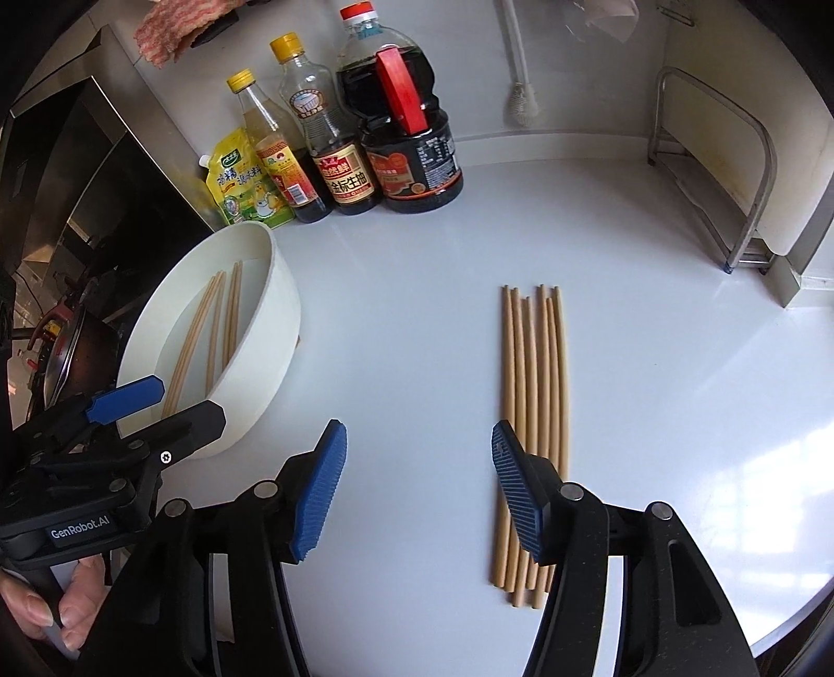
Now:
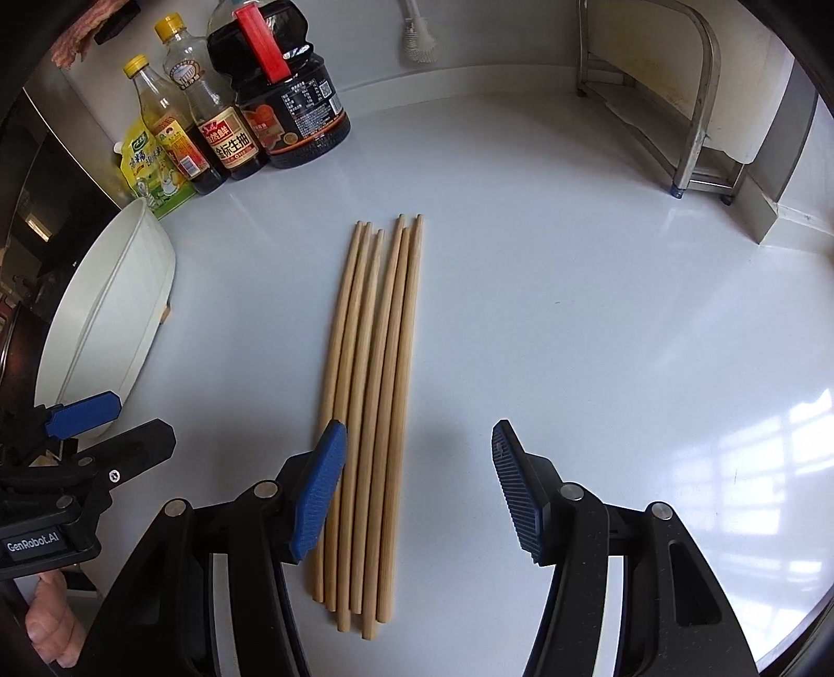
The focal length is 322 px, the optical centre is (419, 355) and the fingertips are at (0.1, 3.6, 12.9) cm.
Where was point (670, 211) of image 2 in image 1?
[721, 284]
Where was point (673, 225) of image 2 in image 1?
[721, 293]
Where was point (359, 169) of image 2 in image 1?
[469, 225]
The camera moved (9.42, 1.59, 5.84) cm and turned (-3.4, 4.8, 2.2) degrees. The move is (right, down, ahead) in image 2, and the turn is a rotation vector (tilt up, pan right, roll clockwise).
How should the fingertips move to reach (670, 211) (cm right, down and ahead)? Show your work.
Same point in image 1: (721, 284)
Lens distortion: too large to triangulate
Estimated depth ≈ 17.0 cm
Right of the camera ≈ 19.2 cm
Down from the camera ≈ -11.0 cm
Offset = (right, down, depth) - fingertips = (19.2, -11.0, 17.0) - (0.1, 3.6, 12.9) = (19.1, -14.6, 4.1) cm
Between the fingers? no
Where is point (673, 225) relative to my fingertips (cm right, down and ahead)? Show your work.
Same point in image 1: (721, 293)
Lens distortion: too large to triangulate
Estimated depth ≈ 16.5 cm
Right of the camera ≈ 18.7 cm
Down from the camera ≈ -9.6 cm
Offset = (right, down, depth) - fingertips = (18.7, -9.6, 16.5) - (0.1, 3.6, 12.9) = (18.6, -13.2, 3.6) cm
Between the fingers? no
